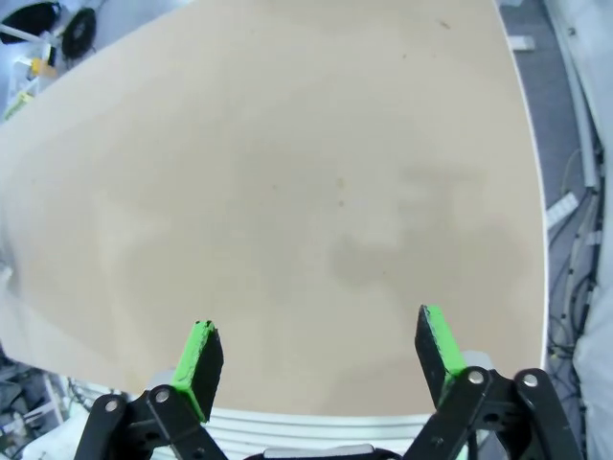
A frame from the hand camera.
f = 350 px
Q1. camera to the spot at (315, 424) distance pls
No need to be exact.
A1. About 406 millimeters.

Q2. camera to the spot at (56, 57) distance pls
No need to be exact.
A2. About 1670 millimeters.

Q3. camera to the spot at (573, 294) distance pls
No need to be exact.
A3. About 1097 millimeters.

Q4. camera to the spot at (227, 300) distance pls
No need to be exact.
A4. About 425 millimeters.

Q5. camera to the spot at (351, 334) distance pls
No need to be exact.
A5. About 386 millimeters.

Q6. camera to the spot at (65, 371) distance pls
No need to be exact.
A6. About 547 millimeters.

